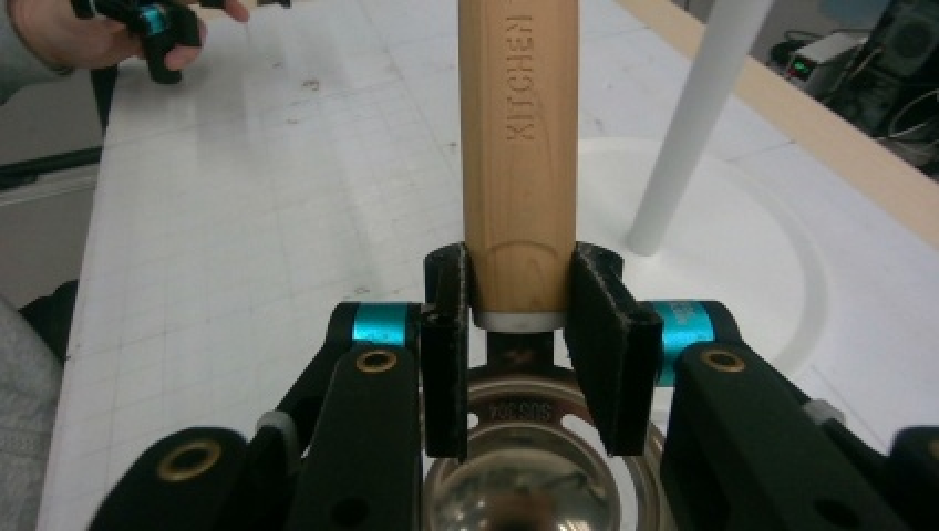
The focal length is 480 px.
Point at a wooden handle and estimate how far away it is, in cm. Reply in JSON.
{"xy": [519, 38], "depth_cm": 9.1}
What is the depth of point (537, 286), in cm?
9.8
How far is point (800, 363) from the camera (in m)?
0.234
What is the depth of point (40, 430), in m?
0.285
